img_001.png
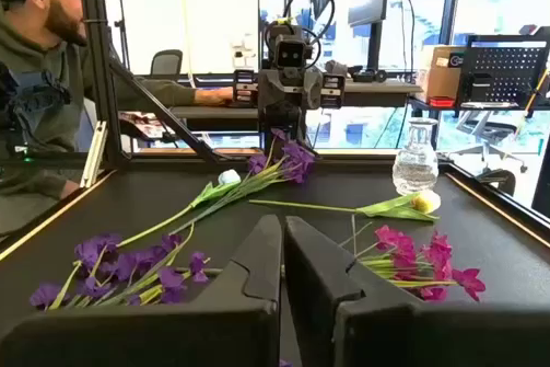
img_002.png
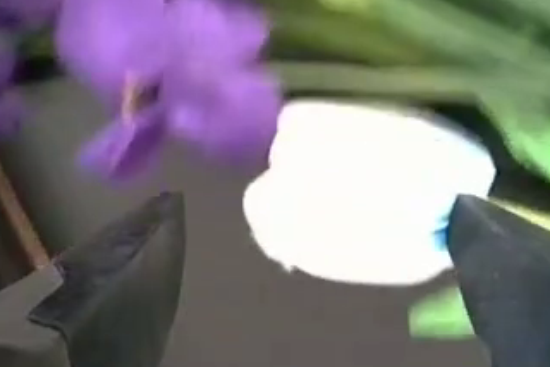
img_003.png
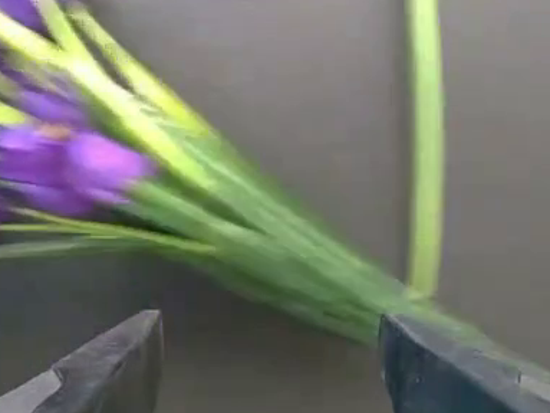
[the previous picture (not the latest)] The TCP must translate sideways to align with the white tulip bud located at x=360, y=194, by 5mm right.
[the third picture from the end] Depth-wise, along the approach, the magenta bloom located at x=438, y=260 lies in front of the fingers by 226mm.
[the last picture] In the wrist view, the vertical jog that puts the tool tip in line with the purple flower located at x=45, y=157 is 39mm up.
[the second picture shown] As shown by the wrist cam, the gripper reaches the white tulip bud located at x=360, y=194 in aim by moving up.
